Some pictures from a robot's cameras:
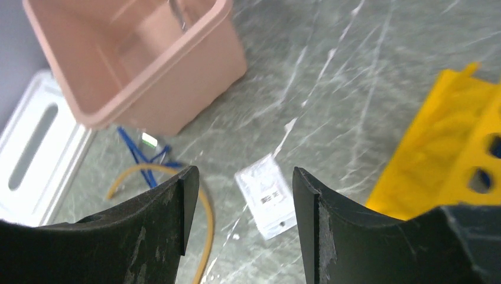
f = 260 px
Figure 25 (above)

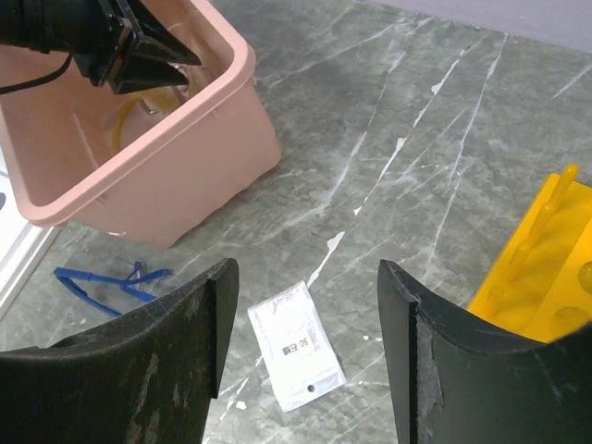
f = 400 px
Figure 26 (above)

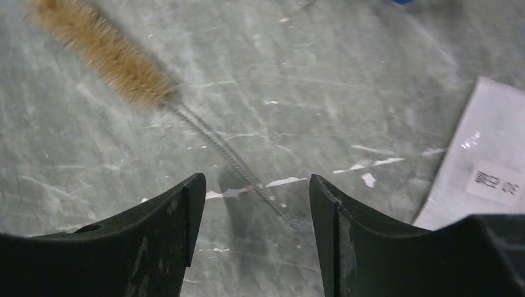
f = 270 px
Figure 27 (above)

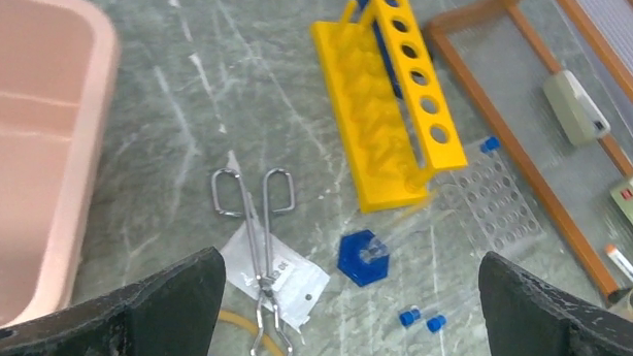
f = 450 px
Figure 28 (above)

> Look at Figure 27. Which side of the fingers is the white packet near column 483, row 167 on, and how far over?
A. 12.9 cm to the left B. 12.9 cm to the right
B. 12.9 cm to the right
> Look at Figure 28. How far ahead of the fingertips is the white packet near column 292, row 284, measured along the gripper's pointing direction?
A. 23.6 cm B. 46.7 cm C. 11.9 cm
C. 11.9 cm
